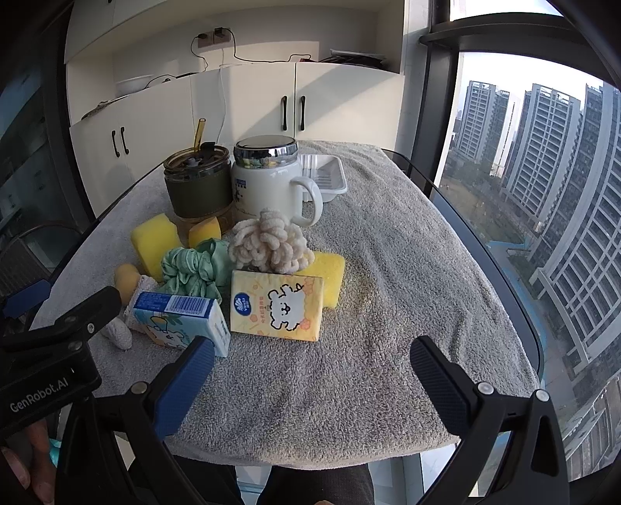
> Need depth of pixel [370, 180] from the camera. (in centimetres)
45.3
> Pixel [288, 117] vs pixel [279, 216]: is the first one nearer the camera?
Nope.
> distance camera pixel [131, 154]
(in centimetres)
71.2
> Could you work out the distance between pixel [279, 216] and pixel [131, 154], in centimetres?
102.8
